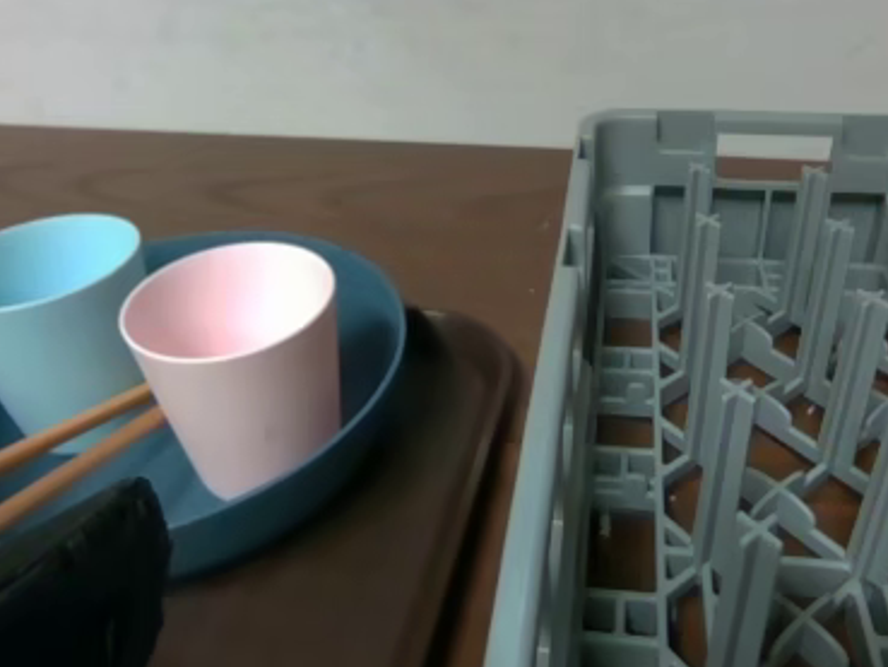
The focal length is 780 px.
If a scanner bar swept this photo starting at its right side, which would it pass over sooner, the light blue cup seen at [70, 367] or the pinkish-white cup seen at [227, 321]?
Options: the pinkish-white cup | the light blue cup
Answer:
the pinkish-white cup
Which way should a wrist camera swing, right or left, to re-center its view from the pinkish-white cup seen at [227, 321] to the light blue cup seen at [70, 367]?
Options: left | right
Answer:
left
